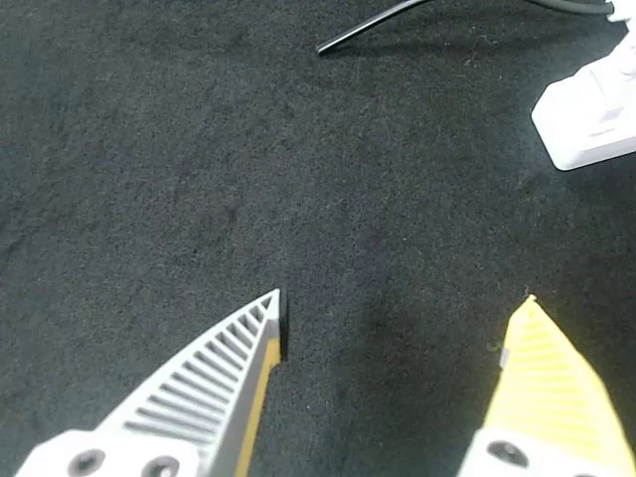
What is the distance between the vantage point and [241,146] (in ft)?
0.629

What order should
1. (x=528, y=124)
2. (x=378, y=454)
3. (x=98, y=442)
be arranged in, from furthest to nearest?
(x=528, y=124) → (x=378, y=454) → (x=98, y=442)

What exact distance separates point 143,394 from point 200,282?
0.293 ft

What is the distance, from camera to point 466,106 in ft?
0.615

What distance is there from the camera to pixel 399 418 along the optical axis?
0.156 m

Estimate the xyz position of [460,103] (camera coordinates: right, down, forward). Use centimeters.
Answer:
(6.4, -5.3, 18.8)

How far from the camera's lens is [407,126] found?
18.7cm

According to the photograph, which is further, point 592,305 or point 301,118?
point 301,118

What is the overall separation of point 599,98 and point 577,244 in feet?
0.172

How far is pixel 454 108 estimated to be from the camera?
188mm

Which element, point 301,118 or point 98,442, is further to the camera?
point 301,118

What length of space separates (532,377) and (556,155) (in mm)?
104

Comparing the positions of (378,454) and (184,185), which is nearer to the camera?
(378,454)

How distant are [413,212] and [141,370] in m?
0.119

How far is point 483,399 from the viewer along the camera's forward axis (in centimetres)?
15.5

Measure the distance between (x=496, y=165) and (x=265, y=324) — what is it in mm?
119

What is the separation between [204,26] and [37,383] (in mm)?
168

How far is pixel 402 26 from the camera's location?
0.662ft

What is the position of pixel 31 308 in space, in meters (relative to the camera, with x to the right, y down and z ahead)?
(-0.110, 0.030, 0.180)

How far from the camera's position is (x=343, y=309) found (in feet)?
0.551

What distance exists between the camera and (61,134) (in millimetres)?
203

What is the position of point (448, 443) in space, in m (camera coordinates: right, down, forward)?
(0.047, 0.071, 0.152)

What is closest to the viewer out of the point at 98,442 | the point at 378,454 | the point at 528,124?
the point at 98,442
